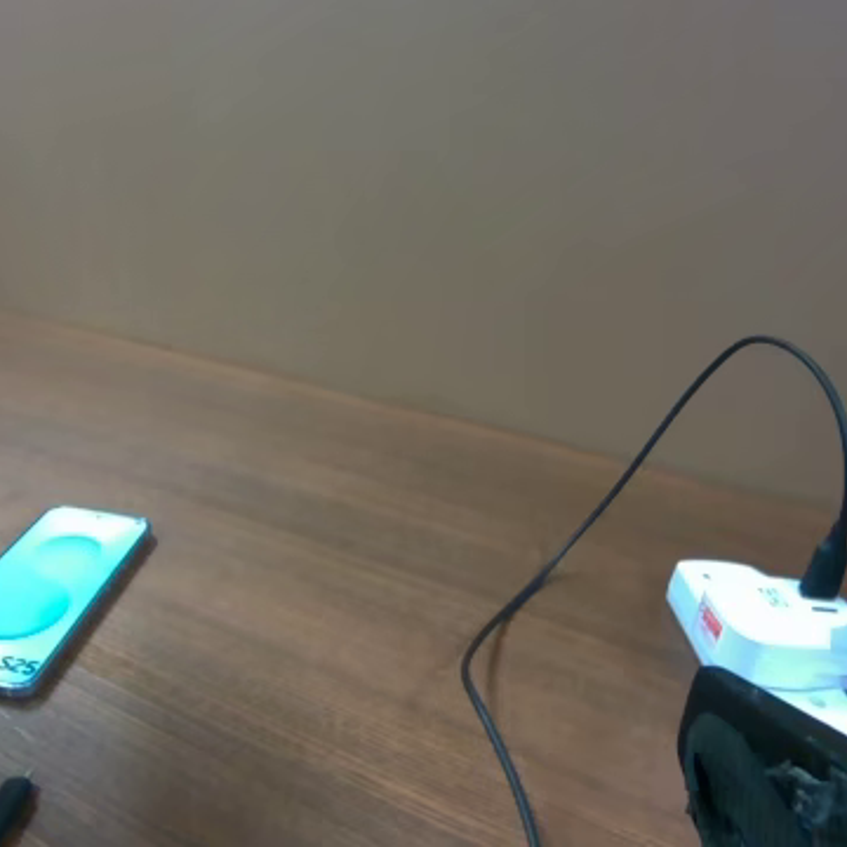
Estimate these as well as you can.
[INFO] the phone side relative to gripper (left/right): Left.
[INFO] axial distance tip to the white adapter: 7.4 inches.
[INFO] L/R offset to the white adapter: Right by 8.1 inches.
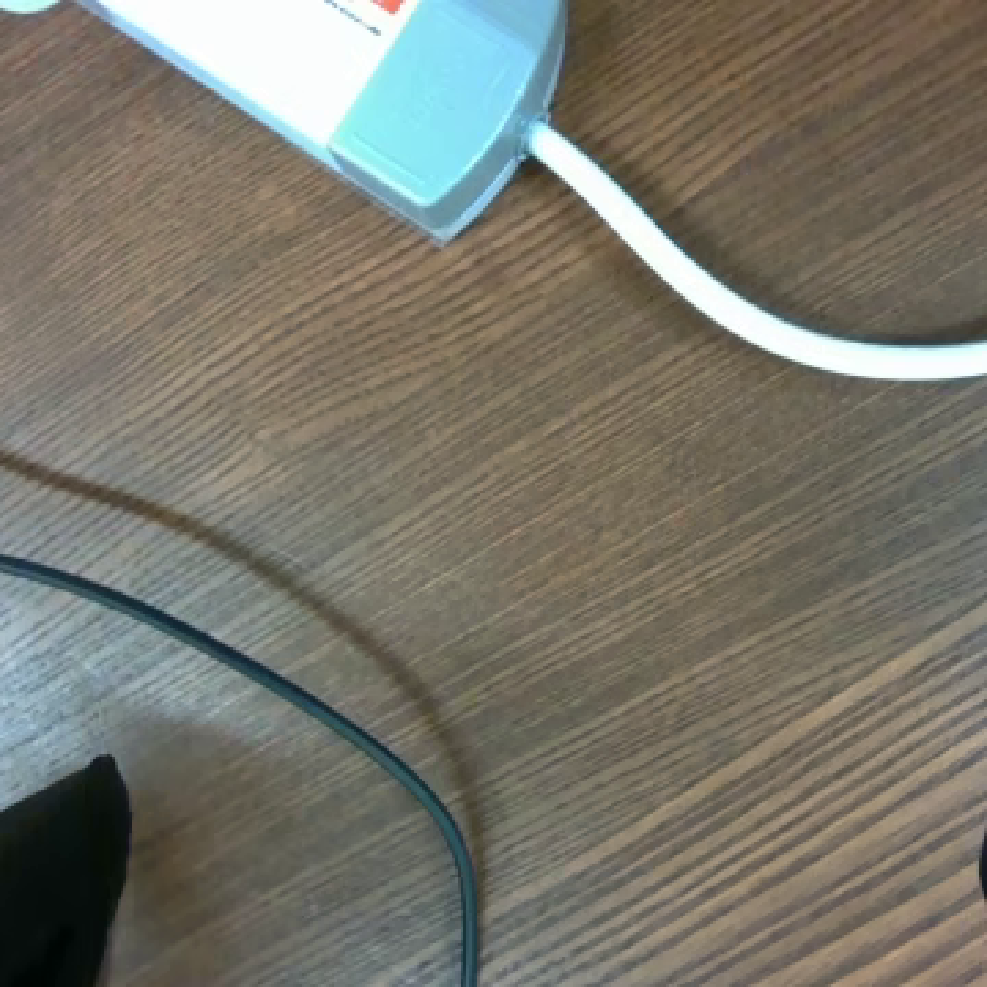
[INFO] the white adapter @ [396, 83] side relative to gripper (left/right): Left.
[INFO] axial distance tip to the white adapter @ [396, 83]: 5.7 inches.
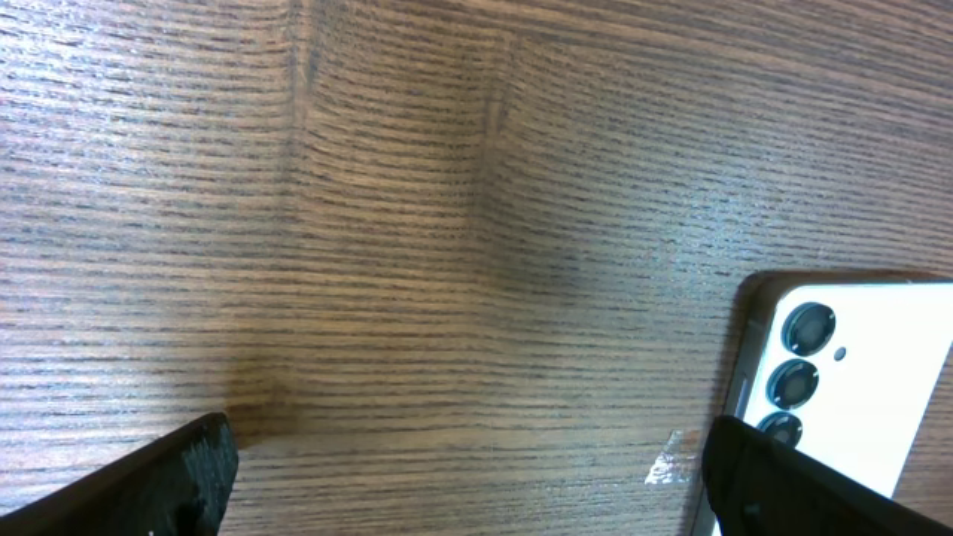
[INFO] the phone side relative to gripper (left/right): Right.
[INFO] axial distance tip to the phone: 1.5 inches.
